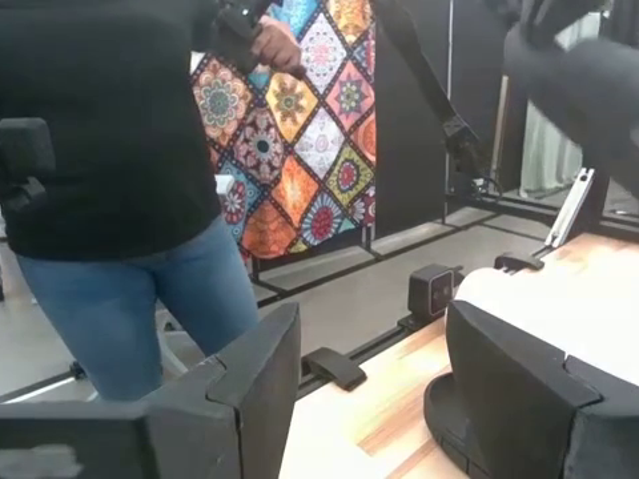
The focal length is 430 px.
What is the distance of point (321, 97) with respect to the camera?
2.53 meters

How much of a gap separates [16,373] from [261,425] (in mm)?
2196

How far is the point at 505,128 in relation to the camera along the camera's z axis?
136.79 inches

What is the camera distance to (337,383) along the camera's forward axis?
0.37 metres

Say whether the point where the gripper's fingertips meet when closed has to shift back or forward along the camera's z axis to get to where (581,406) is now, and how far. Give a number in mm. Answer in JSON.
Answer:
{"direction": "back", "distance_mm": 51}

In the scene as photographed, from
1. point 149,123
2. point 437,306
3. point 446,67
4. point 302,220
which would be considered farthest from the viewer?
point 446,67

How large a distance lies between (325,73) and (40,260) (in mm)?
2097

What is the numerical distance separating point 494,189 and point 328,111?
5.971 feet

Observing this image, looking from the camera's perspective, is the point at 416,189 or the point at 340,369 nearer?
the point at 340,369

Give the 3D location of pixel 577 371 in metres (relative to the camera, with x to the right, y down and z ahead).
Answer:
(0.041, 0.021, 0.067)

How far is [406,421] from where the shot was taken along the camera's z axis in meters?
0.33

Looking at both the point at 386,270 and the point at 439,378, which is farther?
the point at 386,270

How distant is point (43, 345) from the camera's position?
78.60 inches

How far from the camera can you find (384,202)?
3.18 m

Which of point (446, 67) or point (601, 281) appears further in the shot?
point (446, 67)

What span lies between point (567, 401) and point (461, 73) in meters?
3.59

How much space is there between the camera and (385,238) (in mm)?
3318

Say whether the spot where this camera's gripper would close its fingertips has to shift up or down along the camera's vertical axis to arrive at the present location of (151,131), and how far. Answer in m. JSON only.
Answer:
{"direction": "up", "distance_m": 0.188}

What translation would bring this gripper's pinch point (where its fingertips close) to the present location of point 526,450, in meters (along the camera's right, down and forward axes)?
(0.020, 0.016, -0.038)

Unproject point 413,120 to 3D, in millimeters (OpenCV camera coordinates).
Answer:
(680, -859, 3114)

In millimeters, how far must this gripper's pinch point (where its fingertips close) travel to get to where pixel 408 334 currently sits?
352

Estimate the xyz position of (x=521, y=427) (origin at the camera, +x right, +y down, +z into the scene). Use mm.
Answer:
(34, 32, 72)

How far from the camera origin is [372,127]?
2855mm

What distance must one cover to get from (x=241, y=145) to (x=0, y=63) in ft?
5.64

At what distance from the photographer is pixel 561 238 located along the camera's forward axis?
67.6 centimetres

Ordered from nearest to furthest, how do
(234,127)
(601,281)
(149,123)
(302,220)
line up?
(601,281) < (149,123) < (234,127) < (302,220)

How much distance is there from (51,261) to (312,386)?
557 mm
